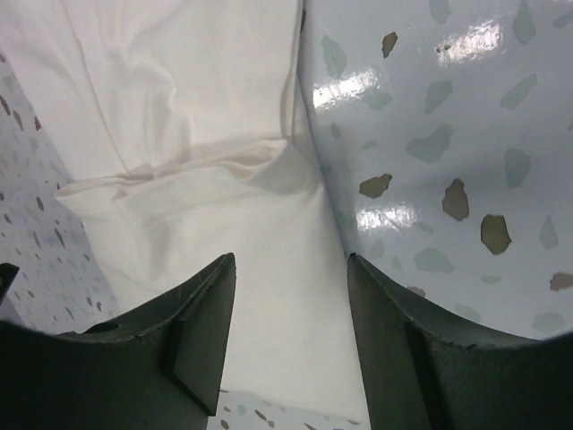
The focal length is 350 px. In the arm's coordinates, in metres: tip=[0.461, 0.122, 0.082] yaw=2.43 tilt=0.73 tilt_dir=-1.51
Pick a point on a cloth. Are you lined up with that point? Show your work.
Cloth: pixel (180, 134)
Going straight down, the gripper lands at: (350, 217)
Error right in the image ≈ -0.126 m
Error up in the image ≈ 0.037 m
Image right, in the arm's axes = (cos(yaw), sin(yaw)) = (cos(2.43), sin(2.43)) = (-0.757, 0.653)
Image up, in the arm's axes = (-sin(yaw), cos(yaw)) = (-0.653, -0.757)
Move = error right * image right + error up * image up = -0.126 * (-0.757, 0.653) + 0.037 * (-0.653, -0.757) = (0.071, -0.110) m
New position = tip + move = (0.461, 0.122) + (0.071, -0.110) = (0.532, 0.012) m
Length of the move = sqrt(0.071^2 + (-0.110)^2) = 0.131 m
Lined up (within 0.02 m)? 0.131 >= 0.02, so no
